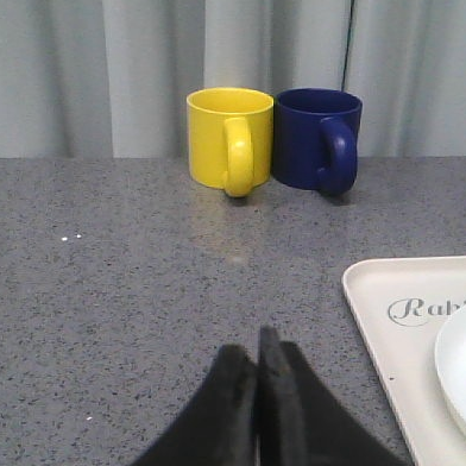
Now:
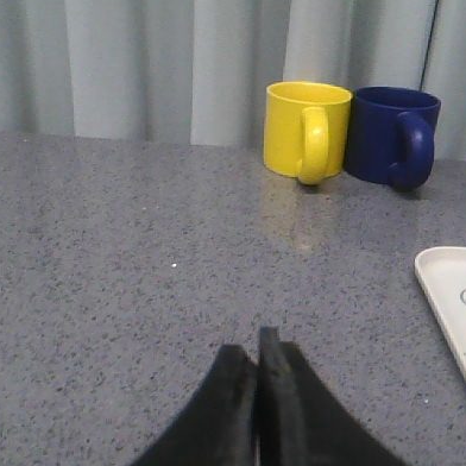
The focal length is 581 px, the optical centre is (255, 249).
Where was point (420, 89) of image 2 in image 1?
[342, 87]
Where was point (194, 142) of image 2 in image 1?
[117, 154]
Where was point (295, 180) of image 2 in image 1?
[222, 192]
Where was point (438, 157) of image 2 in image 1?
[363, 156]
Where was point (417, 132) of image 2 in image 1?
[340, 138]
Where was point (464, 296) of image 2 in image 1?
[391, 312]
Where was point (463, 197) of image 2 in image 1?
[389, 198]
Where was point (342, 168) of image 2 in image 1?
[270, 174]
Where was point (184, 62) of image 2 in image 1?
[98, 72]
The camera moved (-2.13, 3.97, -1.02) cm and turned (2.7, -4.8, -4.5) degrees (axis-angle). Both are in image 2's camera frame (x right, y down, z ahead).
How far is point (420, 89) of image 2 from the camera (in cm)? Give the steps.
In image 1: (342, 87)
Lens distortion: small
With the camera's turn undone = (342, 87) rotated by (-2.7, 4.8, 4.5) degrees = (403, 123)
Shift in y = 123 − 89 = 34 px
Pixels from centre = 123 − 249 = -126 px
Depth = (focal length × move down − pixels from centre × move ahead) ÷ shift = (581 × 3.97 − (-126) × (-1.02)) ÷ 34 = (2306.57 − 128.52) ÷ 34 = 2178.05 ÷ 34 = 64.1 cm
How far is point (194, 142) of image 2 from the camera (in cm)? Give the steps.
In image 1: (117, 154)
Lens distortion: small
With the camera's turn undone = (117, 154) rotated by (-2.7, 4.8, 4.5) degrees = (175, 175)
Shift in y = 175 − 142 = 33 px
Pixels from centre = 175 − 249 = -74 px
Depth = (focal length × move down − pixels from centre × move ahead) ÷ shift = (581 × 3.97 − (-74) × (-1.02)) ÷ 33 = (2306.57 − 75.48) ÷ 33 = 2231.09 ÷ 33 = 67.6 cm
